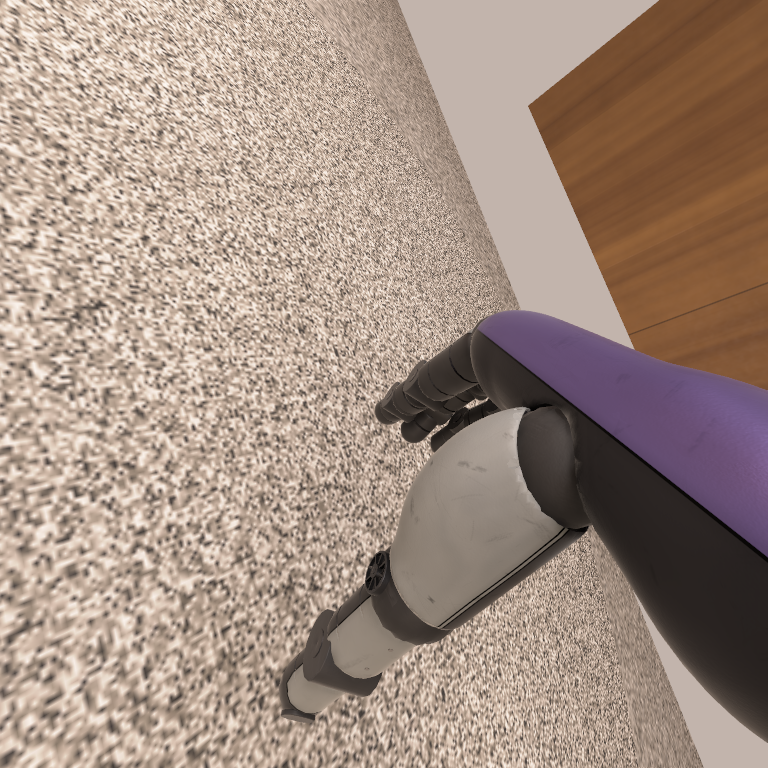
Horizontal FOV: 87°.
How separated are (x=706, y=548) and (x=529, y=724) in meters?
0.93

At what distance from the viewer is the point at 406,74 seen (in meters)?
1.55

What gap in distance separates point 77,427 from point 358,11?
1.69 meters

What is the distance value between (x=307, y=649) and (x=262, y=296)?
529 mm

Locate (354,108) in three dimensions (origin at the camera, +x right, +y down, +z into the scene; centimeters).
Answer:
(-8.1, -76.0, 110.2)

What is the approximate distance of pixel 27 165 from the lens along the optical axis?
1.444 feet

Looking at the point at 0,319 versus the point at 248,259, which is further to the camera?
the point at 248,259

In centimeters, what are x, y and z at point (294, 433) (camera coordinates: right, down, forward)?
(-13.0, 7.2, 58.1)

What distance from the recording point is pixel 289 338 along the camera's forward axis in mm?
637

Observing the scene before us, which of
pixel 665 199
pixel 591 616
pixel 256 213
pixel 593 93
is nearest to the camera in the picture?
pixel 256 213

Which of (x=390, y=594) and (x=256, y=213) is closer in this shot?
(x=390, y=594)

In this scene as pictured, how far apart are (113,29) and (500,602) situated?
3.870 ft

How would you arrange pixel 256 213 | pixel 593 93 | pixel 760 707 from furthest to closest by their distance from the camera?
pixel 593 93 → pixel 256 213 → pixel 760 707

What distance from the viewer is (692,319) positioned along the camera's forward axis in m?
3.58

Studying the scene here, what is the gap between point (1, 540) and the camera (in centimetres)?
32.8

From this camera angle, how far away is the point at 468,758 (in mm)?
612

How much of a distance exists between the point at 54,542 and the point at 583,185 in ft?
15.86

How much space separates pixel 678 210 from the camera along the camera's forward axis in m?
3.58

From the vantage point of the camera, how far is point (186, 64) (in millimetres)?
677

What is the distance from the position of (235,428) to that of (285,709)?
0.36 meters

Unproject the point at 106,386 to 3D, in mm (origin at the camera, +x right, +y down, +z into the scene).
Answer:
(-294, 3, 423)

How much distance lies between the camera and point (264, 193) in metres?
0.71

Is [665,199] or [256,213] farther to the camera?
[665,199]
